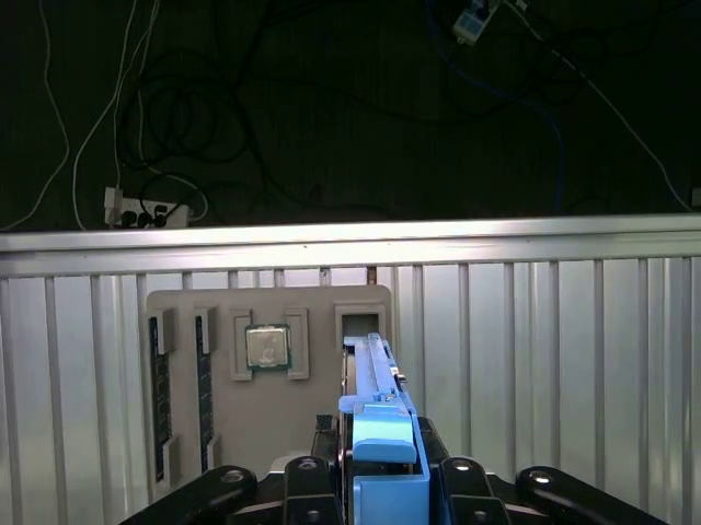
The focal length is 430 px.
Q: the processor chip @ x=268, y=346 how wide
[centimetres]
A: 3.6 centimetres
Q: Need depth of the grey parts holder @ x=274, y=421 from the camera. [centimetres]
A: 36.5 centimetres
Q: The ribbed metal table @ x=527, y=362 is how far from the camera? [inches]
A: 14.8 inches
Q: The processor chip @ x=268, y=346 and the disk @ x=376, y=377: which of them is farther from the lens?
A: the processor chip
